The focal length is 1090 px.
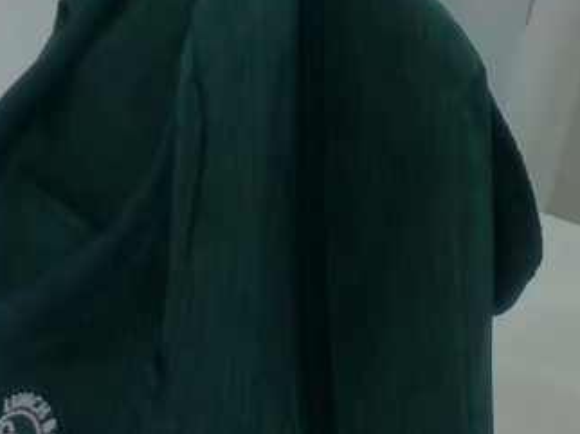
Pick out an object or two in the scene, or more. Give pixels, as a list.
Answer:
- bag (236,294)

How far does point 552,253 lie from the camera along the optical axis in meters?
0.78

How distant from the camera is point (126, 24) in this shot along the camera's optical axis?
30.7 cm

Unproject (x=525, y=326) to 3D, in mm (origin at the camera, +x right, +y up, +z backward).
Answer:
(134, -63, -625)

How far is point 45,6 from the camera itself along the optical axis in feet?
2.04

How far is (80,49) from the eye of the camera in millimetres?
316

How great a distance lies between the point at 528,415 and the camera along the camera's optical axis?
0.52 meters

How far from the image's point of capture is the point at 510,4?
1.23 meters

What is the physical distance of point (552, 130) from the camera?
150.3cm

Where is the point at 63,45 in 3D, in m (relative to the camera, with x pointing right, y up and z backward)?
(-0.065, 0.049, -0.315)

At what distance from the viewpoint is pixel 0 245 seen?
0.32 metres
